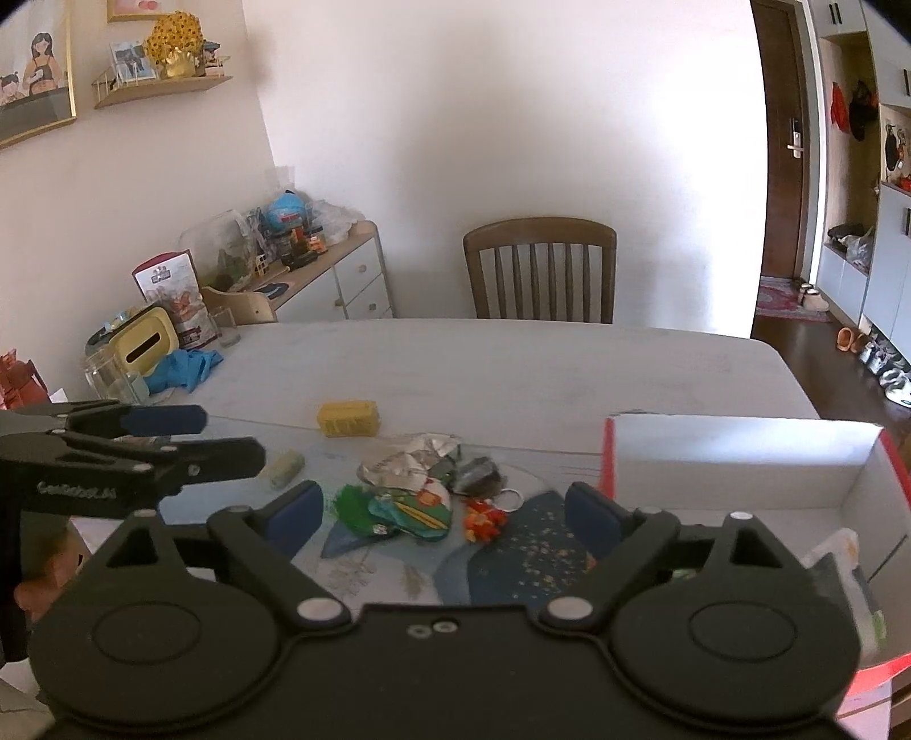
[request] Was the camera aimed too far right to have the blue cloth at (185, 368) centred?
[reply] yes
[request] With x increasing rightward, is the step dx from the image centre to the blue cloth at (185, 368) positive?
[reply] no
